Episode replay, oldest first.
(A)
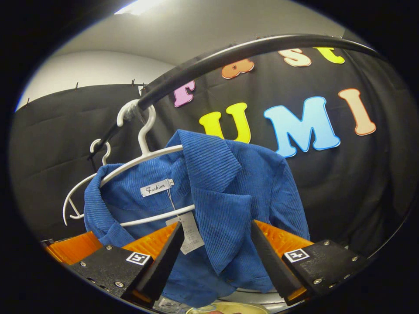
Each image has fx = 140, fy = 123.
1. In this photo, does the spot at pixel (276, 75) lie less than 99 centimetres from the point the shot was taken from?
yep
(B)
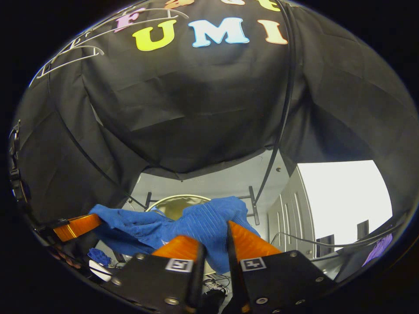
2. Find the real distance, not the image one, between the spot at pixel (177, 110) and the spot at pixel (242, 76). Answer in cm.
Looks like 51.5 centimetres.
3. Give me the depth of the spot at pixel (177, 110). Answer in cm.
Estimated at 91.5 centimetres.
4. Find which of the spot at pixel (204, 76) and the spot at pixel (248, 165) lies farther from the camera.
The spot at pixel (248, 165) is the more distant one.
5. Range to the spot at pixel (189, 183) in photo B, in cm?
It's 116.5 centimetres away.
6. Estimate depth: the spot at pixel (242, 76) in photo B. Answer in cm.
Depth: 76.8 centimetres.
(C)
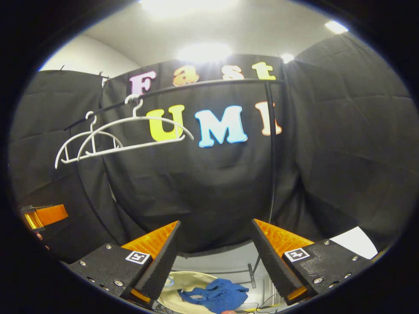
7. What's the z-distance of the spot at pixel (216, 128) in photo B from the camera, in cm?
That's 103.6 centimetres.
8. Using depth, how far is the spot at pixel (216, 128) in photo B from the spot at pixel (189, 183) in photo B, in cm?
Estimated: 55.6 centimetres.
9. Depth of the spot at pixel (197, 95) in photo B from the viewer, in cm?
About 85.4 centimetres from the camera.
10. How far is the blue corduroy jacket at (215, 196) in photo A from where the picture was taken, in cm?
Roughly 16.5 centimetres from the viewpoint.
